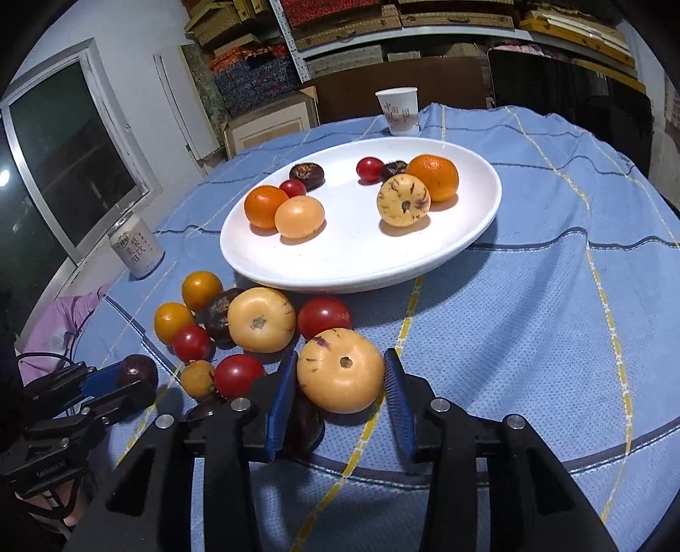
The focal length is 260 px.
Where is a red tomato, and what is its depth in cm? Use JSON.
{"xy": [319, 315], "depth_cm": 14.2}
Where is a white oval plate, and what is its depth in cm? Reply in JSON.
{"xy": [357, 254], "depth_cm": 19.5}
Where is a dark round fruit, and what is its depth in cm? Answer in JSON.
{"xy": [310, 173], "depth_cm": 28.0}
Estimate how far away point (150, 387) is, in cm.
11.7
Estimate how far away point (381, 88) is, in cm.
95.7
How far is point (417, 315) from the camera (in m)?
0.155
